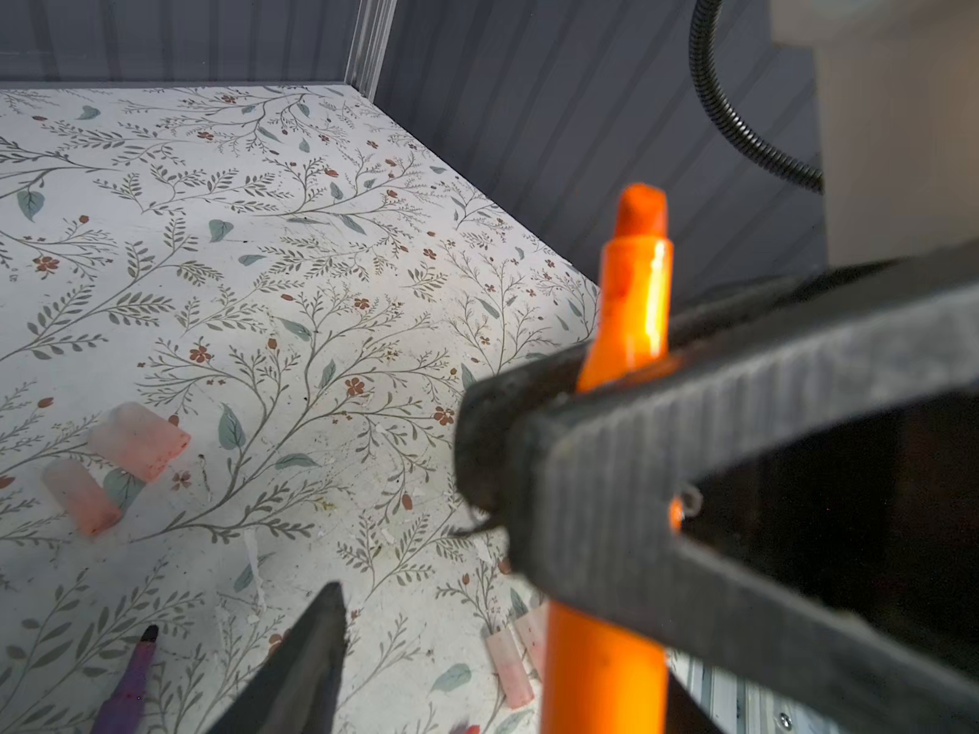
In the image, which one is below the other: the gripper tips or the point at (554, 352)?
the gripper tips
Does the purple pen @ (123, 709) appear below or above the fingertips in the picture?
below
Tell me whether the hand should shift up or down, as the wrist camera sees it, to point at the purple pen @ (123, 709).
down
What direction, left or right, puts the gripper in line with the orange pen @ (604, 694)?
right
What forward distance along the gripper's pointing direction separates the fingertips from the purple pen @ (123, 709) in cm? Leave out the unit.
3.1
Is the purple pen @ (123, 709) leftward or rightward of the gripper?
left
